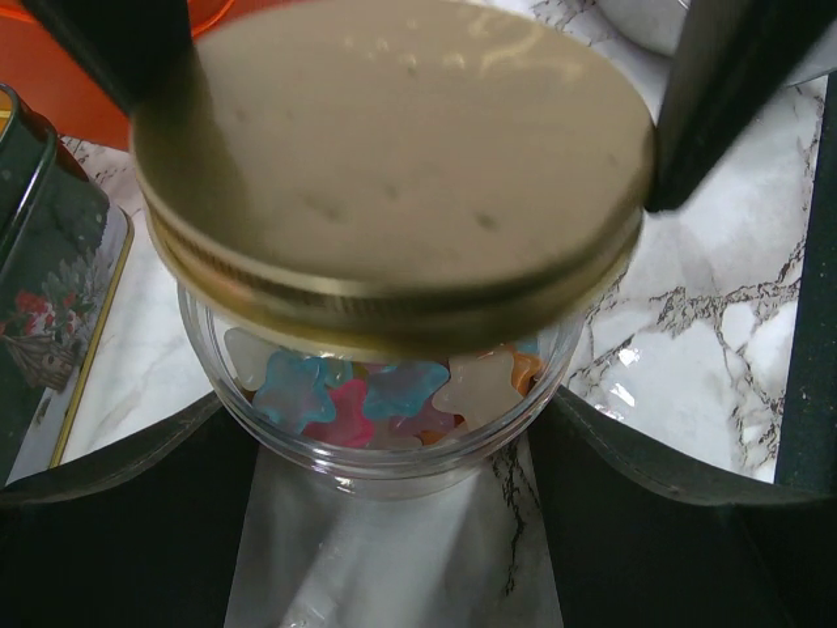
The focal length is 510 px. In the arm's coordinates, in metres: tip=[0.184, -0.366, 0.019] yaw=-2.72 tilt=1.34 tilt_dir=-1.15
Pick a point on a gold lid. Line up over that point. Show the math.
Gold lid: at (379, 177)
Going straight down, the gripper lands at: (400, 384)
Gap right in the picture ≈ 0.002 m
Gap up in the picture ≈ -0.001 m
Picture right, in the arm's axes = (cos(yaw), sin(yaw)) = (cos(-2.72), sin(-2.72)) = (-0.912, -0.409)
Picture up, in the arm's axes = (-sin(yaw), cos(yaw)) = (0.409, -0.912)
Move = gap right · picture right + gap up · picture up = 0.002 · (-0.912, -0.409) + (-0.001) · (0.409, -0.912) = (-0.002, 0.000) m
Target = tip + move = (0.184, -0.366) + (-0.002, 0.000) = (0.182, -0.366) m
Length of the move = √((-0.002)² + 0.000²) = 0.002 m
Lined up to begin with (within 0.02 m)? 0.002 < 0.02, so yes
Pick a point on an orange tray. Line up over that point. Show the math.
Orange tray: at (39, 71)
Going straight down, the gripper lands at: (400, 384)
Gap right in the picture ≈ -0.117 m
Gap up in the picture ≈ 0.096 m
Picture right, in the arm's axes = (cos(yaw), sin(yaw)) = (cos(-2.72), sin(-2.72)) = (-0.912, -0.409)
Picture up, in the arm's axes = (-sin(yaw), cos(yaw)) = (0.409, -0.912)
Move = gap right · picture right + gap up · picture up = -0.117 · (-0.912, -0.409) + 0.096 · (0.409, -0.912) = (0.146, -0.040) m
Target = tip + move = (0.184, -0.366) + (0.146, -0.040) = (0.330, -0.406) m
Length of the move = √(0.146² + (-0.040)²) = 0.151 m
Lined up to begin with (within 0.02 m)? 0.151 ≥ 0.02, so no
